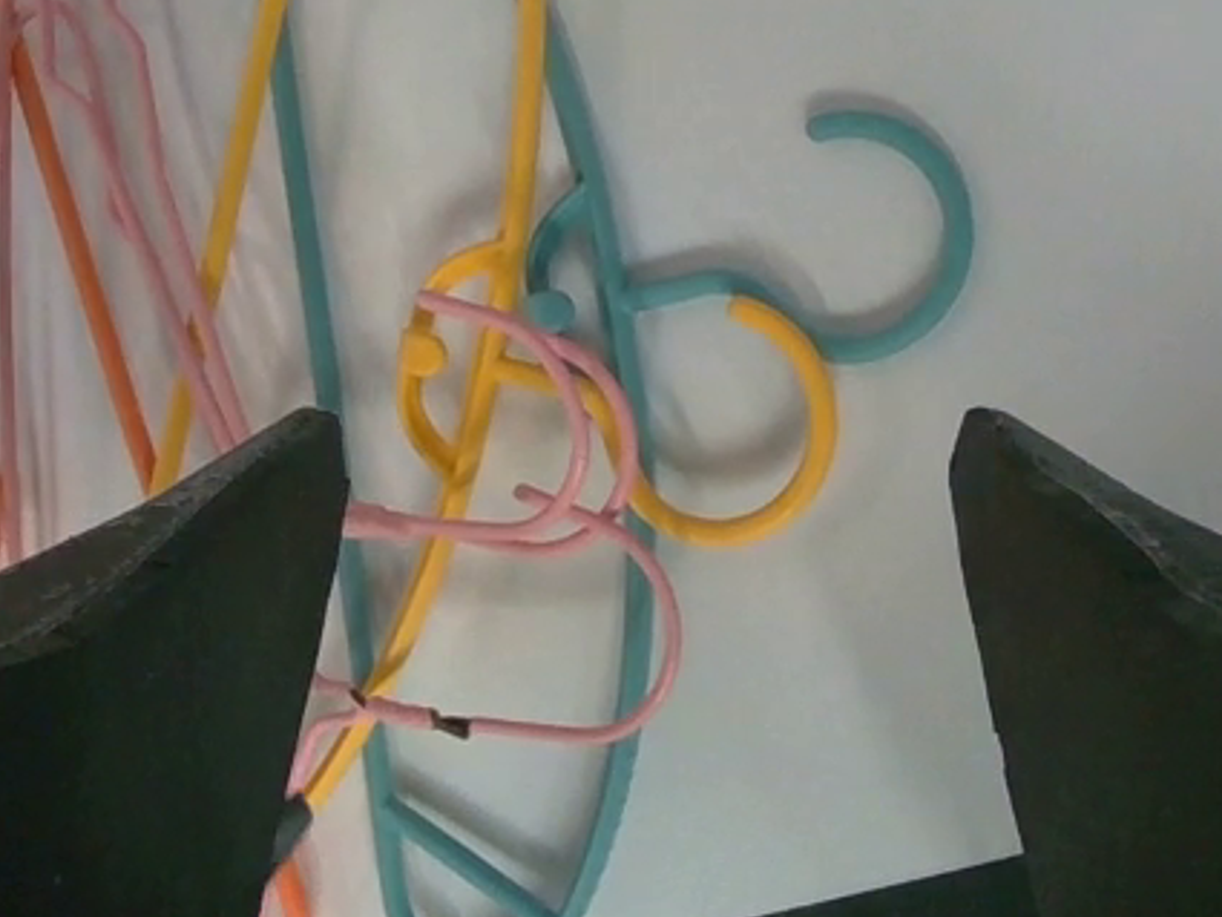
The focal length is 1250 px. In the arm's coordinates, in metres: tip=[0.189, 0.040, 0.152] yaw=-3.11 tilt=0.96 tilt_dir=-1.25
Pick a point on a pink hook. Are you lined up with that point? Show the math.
Pink hook: at (674, 628)
Spot straight below the gripper: (885, 366)
Error right in the image ~ -0.049 m
Error up in the image ~ -0.064 m
Image right, in the arm's axes = (cos(yaw), sin(yaw)) = (cos(-3.11), sin(-3.11)) = (-1.000, -0.032)
Image up, in the arm's axes = (-sin(yaw), cos(yaw)) = (0.032, -1.000)
Move = error right * image right + error up * image up = -0.049 * (-1.000, -0.032) + (-0.064) * (0.032, -1.000) = (0.047, 0.066) m
New position = tip + move = (0.189, 0.040) + (0.047, 0.066) = (0.236, 0.106) m
Length of the move = sqrt(0.047**2 + 0.066**2) = 0.081 m
Lined up (within 0.02 m)? 0.081 >= 0.02, so no
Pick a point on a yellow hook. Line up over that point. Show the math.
Yellow hook: at (826, 418)
Spot straight below the gripper: (885, 366)
Error right in the image ~ -0.012 m
Error up in the image ~ -0.013 m
Image right, in the arm's axes = (cos(yaw), sin(yaw)) = (cos(-3.11), sin(-3.11)) = (-1.000, -0.032)
Image up, in the arm's axes = (-sin(yaw), cos(yaw)) = (0.032, -1.000)
Move = error right * image right + error up * image up = -0.012 * (-1.000, -0.032) + (-0.013) * (0.032, -1.000) = (0.012, 0.013) m
New position = tip + move = (0.189, 0.040) + (0.012, 0.013) = (0.201, 0.053) m
Length of the move = sqrt(0.012**2 + 0.013**2) = 0.018 m
Lined up to begin with (within 0.02 m)? 0.018 < 0.02, so yes
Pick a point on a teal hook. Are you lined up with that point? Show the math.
Teal hook: at (958, 219)
Spot straight below the gripper: (885, 366)
Error right in the image ~ 0.017 m
Error up in the image ~ 0.033 m
Image right, in the arm's axes = (cos(yaw), sin(yaw)) = (cos(-3.11), sin(-3.11)) = (-1.000, -0.032)
Image up, in the arm's axes = (-sin(yaw), cos(yaw)) = (0.032, -1.000)
Move = error right * image right + error up * image up = 0.017 * (-1.000, -0.032) + 0.033 * (0.032, -1.000) = (-0.016, -0.034) m
New position = tip + move = (0.189, 0.040) + (-0.016, -0.034) = (0.173, 0.006) m
Length of the move = sqrt((-0.016)**2 + (-0.034)**2) = 0.038 m
Lined up (within 0.02 m)? 0.038 >= 0.02, so no
